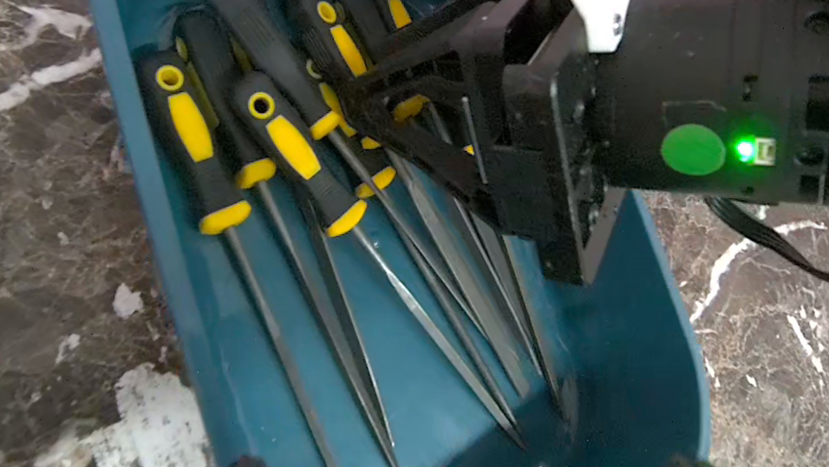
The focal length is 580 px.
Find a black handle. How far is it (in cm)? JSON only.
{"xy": [179, 114], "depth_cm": 19.6}
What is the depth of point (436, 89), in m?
0.181
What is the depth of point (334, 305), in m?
0.219
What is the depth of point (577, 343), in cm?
25.7
